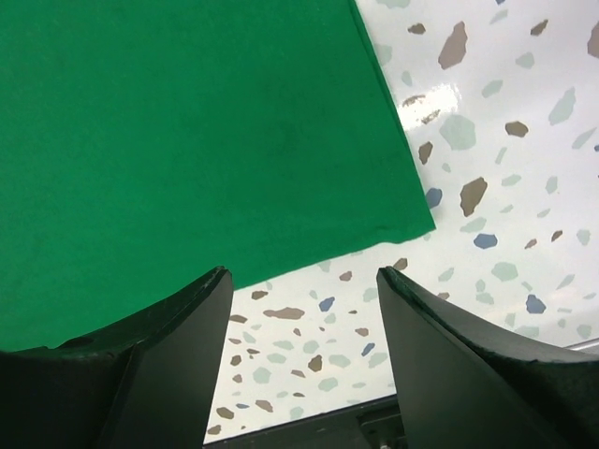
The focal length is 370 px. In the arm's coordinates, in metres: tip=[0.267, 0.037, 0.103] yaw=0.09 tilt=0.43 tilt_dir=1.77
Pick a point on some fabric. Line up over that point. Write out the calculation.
Fabric: at (183, 137)
Spot straight below the gripper: (312, 193)
Error right in the picture ≈ -0.078 m
Error up in the picture ≈ 0.035 m
Picture right, in the arm's axes = (cos(yaw), sin(yaw)) = (cos(0.09), sin(0.09)) = (0.996, 0.090)
Picture up, in the arm's axes = (-sin(yaw), cos(yaw)) = (-0.090, 0.996)
Move = error right × picture right + error up × picture up = -0.078 × (0.996, 0.090) + 0.035 × (-0.090, 0.996) = (-0.081, 0.028) m
Target = tip + move = (0.267, 0.037) + (-0.081, 0.028) = (0.186, 0.065) m
Length of the move = √((-0.081)² + 0.028²) = 0.086 m
Already lined up (within 0.02 m)? 0.086 ≥ 0.02, so no
